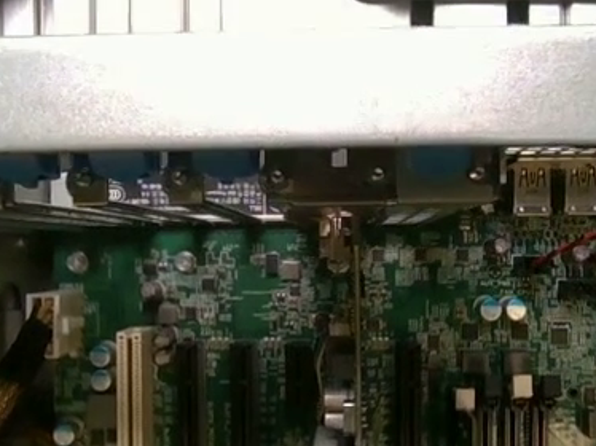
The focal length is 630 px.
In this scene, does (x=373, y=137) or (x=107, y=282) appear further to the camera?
(x=107, y=282)

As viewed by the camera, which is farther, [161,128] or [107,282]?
[107,282]

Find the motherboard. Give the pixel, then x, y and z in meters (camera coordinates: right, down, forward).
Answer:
[553,292], at (0.097, 0.026, 0.233)

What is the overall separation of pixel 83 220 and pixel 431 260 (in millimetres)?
125

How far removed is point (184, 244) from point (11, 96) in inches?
6.11

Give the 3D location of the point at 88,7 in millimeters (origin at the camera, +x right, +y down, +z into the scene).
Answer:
(-87, -90, 266)

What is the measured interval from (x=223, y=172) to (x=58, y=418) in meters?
0.167

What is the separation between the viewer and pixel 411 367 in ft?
0.753

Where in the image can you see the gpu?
(356, 340)

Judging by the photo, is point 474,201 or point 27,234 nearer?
point 474,201

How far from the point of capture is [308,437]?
23.7cm

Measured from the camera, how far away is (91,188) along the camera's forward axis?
5.28 inches

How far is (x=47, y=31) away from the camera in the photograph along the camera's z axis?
0.878 ft

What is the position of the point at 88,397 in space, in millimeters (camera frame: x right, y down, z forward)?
(-80, 67, 238)

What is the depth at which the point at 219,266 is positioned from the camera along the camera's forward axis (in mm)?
243

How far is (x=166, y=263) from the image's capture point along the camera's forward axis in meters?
0.244

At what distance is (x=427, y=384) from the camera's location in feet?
0.771

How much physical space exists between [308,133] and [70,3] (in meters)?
0.217

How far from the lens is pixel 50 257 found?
0.824ft
